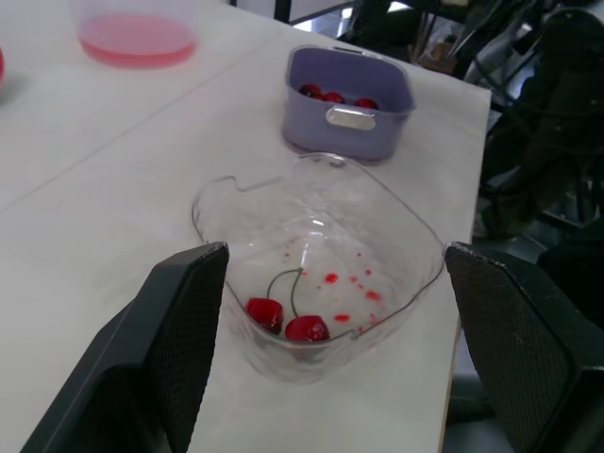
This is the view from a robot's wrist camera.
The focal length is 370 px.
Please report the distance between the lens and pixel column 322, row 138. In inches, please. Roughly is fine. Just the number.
17
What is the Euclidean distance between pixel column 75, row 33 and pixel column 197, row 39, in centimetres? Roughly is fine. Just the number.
18
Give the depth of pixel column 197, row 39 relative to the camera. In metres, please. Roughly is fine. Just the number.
0.61
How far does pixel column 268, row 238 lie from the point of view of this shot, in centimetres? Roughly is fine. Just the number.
33
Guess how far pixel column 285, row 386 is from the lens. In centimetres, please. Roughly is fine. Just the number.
24
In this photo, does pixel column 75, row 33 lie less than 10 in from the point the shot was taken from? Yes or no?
No
